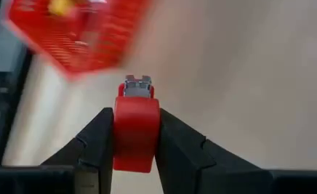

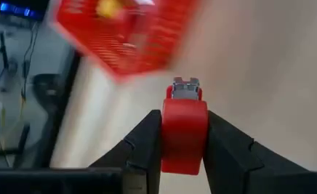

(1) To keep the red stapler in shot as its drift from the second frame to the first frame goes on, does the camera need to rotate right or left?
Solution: left
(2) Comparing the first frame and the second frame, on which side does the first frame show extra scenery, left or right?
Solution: right
